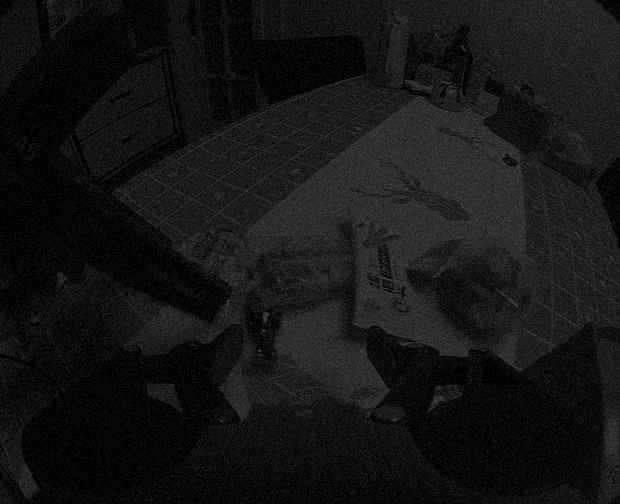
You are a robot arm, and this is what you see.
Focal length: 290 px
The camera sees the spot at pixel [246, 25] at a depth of 1091 millimeters.
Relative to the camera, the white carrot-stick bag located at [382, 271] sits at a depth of 241 millimeters.
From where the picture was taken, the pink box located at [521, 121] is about 463 millimeters away.
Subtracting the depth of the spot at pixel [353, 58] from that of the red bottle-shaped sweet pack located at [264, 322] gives -527 millimeters.
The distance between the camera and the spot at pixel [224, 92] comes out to 1495 millimeters.
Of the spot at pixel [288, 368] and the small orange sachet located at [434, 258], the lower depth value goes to the spot at pixel [288, 368].
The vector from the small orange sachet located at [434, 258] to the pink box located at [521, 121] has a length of 526 millimeters.
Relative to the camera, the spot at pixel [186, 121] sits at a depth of 1703 millimeters.
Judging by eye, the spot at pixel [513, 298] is 191 millimeters from the camera.
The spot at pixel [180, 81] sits 1478 millimeters from the camera.
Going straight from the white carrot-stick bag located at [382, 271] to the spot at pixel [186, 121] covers 1967 millimeters.
